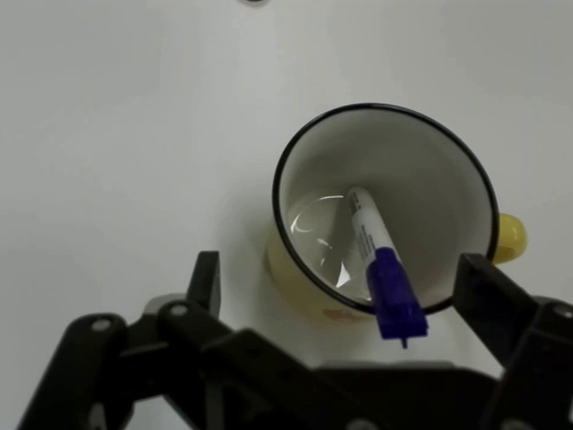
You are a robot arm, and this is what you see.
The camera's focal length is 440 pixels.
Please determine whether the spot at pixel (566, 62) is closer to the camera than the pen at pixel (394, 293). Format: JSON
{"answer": false}
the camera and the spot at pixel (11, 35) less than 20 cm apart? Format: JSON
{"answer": false}
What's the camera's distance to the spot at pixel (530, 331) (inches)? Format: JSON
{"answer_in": 4.1}
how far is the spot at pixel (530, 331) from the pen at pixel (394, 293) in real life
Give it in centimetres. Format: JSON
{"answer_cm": 5.1}
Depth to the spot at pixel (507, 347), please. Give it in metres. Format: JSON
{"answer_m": 0.133}
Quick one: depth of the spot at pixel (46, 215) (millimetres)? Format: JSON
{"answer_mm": 252}
